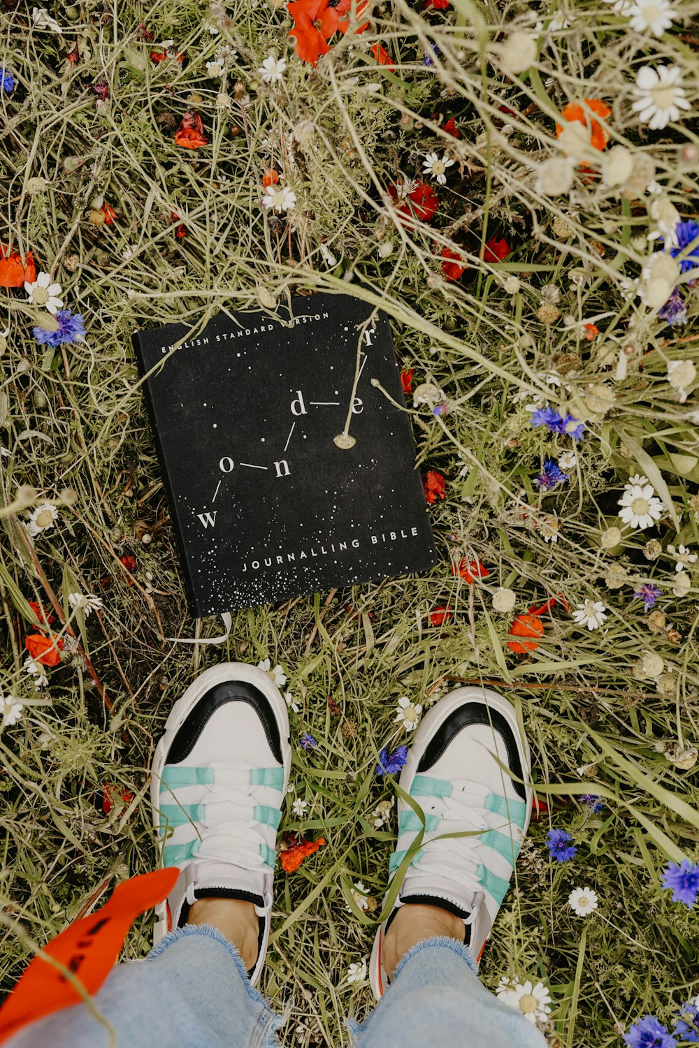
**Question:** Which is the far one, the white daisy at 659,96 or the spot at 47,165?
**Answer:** The spot at 47,165

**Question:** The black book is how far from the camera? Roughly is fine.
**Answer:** Around 27 in

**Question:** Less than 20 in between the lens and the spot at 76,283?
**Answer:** No

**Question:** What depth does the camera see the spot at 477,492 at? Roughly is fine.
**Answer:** Around 27 in

